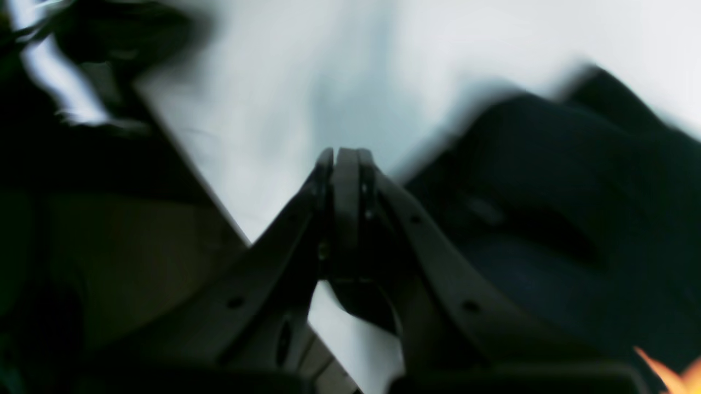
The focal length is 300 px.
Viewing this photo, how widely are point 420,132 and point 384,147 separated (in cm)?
2.8

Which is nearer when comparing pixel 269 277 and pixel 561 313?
pixel 269 277

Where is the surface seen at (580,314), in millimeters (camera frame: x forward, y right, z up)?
(173, 133, -68)

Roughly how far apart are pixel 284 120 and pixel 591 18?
22.2 cm

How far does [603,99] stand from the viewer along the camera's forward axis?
176mm

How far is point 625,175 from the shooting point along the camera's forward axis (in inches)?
6.66

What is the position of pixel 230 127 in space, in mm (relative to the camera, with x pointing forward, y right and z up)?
(279, -112, 65)

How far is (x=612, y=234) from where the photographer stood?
17.0 centimetres

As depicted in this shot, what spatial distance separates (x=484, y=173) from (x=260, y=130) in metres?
0.187

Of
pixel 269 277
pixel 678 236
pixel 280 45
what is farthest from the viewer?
pixel 280 45

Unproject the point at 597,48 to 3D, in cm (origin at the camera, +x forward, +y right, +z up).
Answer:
(17.9, 14.8, 9.0)

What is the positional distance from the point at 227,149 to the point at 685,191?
32.2 centimetres

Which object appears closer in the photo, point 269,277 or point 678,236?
point 269,277

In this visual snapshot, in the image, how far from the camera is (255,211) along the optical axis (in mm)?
264

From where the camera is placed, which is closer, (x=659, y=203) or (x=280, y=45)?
(x=659, y=203)

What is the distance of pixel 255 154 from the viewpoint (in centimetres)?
26.8

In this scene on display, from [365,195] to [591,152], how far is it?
16.1 cm

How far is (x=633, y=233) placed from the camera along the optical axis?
0.547ft

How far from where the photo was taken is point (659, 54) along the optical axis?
6.64 inches

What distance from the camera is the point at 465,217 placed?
0.198m

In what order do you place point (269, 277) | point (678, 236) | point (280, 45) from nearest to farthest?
1. point (269, 277)
2. point (678, 236)
3. point (280, 45)

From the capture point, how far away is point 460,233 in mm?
199
